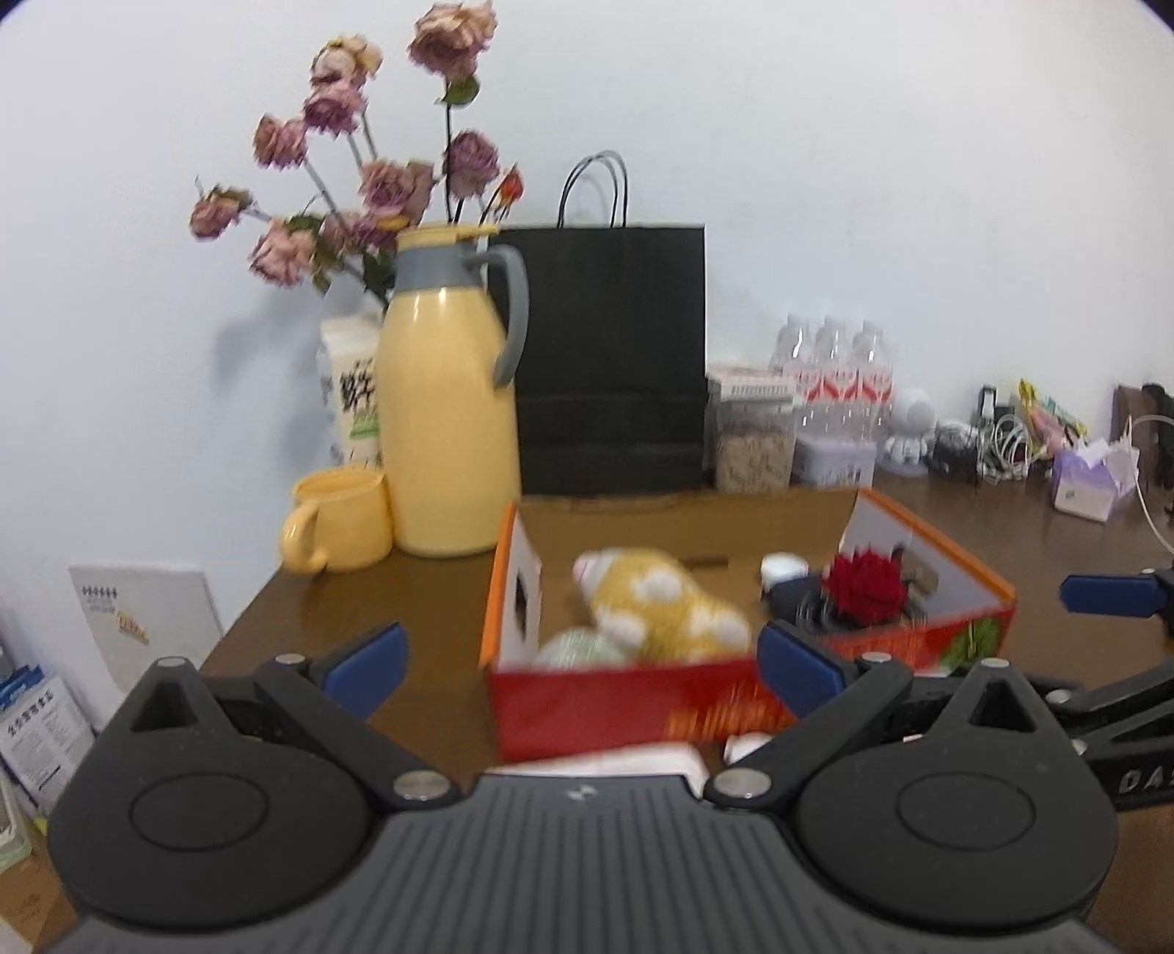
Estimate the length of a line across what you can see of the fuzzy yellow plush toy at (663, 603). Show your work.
Physical span ≈ 6.1 cm
Edges: (625, 653), (689, 572)
Span in the image = sqrt((689 - 625)^2 + (653 - 572)^2) = 103 px
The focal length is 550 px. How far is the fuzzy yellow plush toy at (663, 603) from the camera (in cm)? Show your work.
Distance from the camera = focal length * physical span / span in the image = 550 * 6.1 / 103 = 32.6 cm
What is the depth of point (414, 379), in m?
0.466
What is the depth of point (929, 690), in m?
0.082
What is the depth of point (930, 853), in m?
0.041
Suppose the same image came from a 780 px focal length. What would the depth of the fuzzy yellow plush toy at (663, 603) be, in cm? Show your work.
Distance from the camera = focal length * physical span / span in the image = 780 * 6.1 / 103 = 46.2 cm
